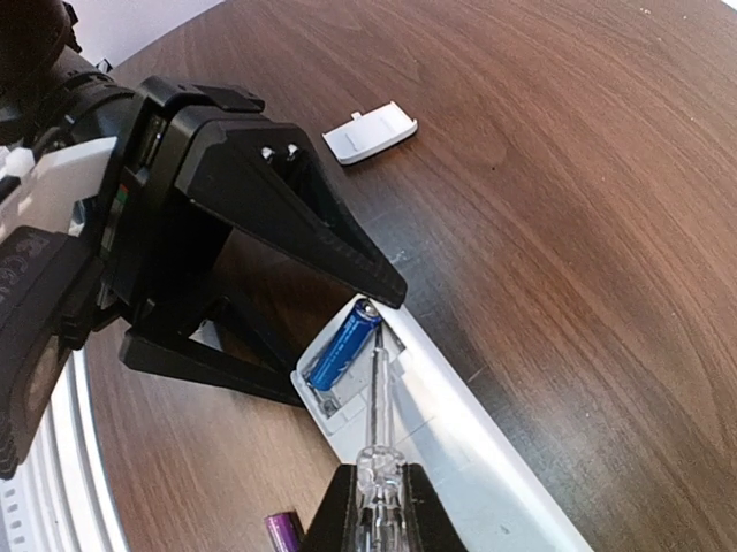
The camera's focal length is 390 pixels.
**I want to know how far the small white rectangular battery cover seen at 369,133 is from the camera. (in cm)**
~21.7 cm

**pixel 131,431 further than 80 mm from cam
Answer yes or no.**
Yes

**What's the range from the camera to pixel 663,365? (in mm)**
~133 mm

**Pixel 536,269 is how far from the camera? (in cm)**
~16.5 cm

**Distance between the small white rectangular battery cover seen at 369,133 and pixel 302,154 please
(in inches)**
~3.7 in

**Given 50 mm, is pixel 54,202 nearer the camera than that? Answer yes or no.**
No

